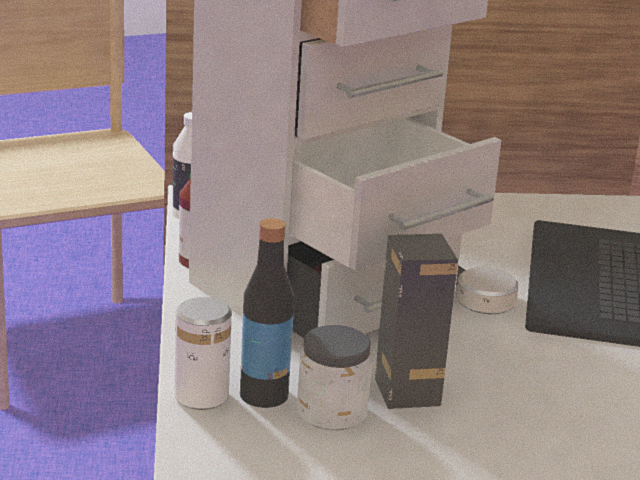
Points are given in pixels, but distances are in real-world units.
The distance separating point x=291, y=224 and point x=542, y=252 is roughly 0.5 m.
The distance separating the can located at x=202, y=352 and point x=160, y=236 is roughly 2.2 m.
The distance separating the jar located at x=334, y=377 and point x=182, y=388 is roughly 0.2 m.
The distance separating the bottle located at x=267, y=323 and the box located at x=415, y=320 is roughly 0.2 m.
The distance separating point x=511, y=189 and point x=388, y=186 is roughly 0.8 m.
Along the camera's viewing axis, point x=511, y=189 is 2.4 m out.
The distance from the camera to the can located at x=202, y=352 is 1.6 m.
From where the picture was taken, the jar located at x=334, y=377 is about 1.5 m away.
